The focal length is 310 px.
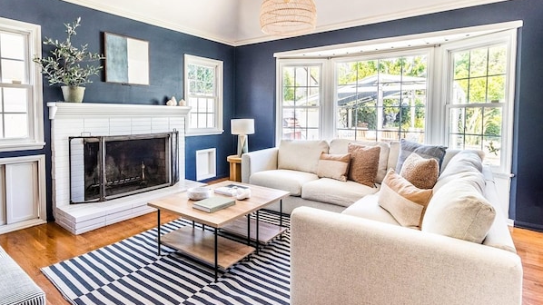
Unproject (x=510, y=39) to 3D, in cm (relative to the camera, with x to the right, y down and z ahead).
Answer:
(250, -118, 330)

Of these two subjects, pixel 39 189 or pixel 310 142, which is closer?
pixel 39 189

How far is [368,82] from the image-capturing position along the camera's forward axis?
4504 millimetres

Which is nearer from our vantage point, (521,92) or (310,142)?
(521,92)

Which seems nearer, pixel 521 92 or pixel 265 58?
pixel 521 92

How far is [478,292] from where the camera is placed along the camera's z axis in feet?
4.00

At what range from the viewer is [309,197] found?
11.2 ft

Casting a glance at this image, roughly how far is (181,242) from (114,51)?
2628 millimetres

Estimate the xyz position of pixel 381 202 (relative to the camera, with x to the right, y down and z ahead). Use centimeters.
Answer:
(87, 40, 247)

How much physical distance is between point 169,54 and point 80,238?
2758mm

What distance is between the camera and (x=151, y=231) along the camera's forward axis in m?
3.20

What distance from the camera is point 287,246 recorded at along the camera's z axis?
2.87 meters

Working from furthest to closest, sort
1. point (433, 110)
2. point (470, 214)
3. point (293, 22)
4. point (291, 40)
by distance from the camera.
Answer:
point (291, 40) > point (433, 110) > point (293, 22) > point (470, 214)

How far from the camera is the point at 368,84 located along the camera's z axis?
4504 millimetres

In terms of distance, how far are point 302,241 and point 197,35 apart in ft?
13.8

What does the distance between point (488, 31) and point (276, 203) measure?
302 centimetres

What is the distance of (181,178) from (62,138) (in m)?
1.67

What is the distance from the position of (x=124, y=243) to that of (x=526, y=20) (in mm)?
4523

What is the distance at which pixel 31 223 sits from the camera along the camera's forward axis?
3246 millimetres

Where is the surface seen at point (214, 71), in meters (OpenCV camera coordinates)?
(-0.98, -1.40, 5.34)

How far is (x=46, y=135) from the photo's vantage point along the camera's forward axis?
10.8 feet

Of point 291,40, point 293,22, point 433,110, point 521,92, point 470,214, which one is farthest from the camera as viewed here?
point 291,40

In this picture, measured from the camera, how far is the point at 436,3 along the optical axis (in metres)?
3.67
